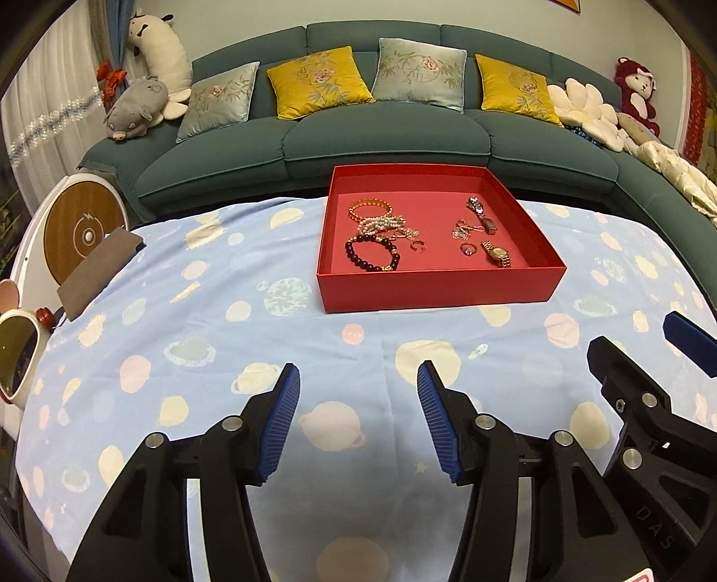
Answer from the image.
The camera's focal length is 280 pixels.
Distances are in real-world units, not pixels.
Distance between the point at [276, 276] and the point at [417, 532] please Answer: 27.8 centimetres
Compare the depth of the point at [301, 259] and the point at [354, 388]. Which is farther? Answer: the point at [301, 259]
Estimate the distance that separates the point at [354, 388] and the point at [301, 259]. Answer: 16.8 centimetres
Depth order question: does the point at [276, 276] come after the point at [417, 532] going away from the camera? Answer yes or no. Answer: yes
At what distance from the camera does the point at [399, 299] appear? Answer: 24.5 centimetres
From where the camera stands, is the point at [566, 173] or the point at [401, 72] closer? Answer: the point at [566, 173]
